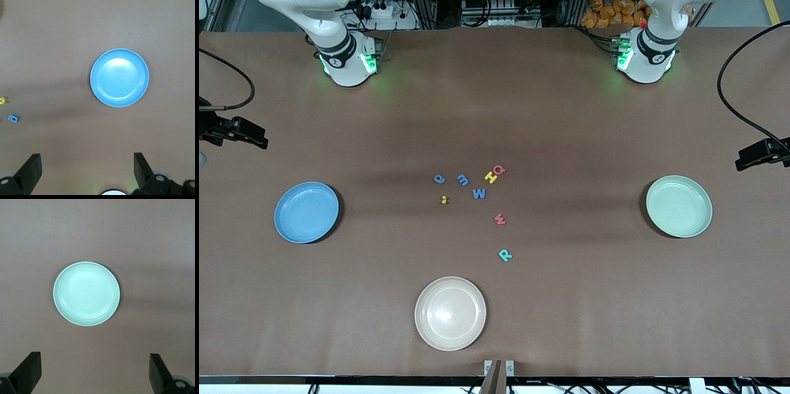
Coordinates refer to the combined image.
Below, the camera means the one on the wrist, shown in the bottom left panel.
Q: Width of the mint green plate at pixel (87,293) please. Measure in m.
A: ~0.200 m
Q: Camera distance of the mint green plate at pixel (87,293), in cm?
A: ~57.0 cm
